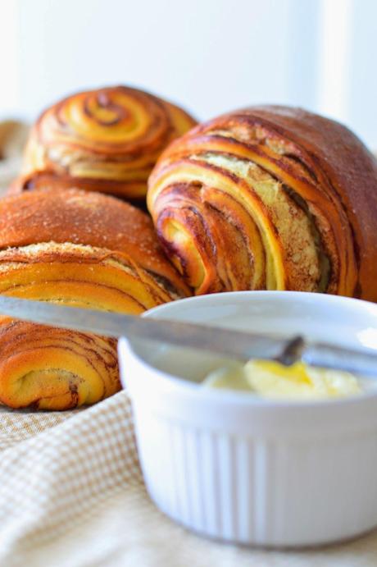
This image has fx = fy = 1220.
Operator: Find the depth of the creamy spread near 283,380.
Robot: Around 37.9 cm.
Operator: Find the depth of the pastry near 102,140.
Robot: Around 58.5 cm.
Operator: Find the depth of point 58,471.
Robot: Around 40.4 cm.
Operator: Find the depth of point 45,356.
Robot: Around 45.4 cm.
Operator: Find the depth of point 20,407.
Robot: Around 46.4 cm.
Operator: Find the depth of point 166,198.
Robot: Around 49.2 cm.
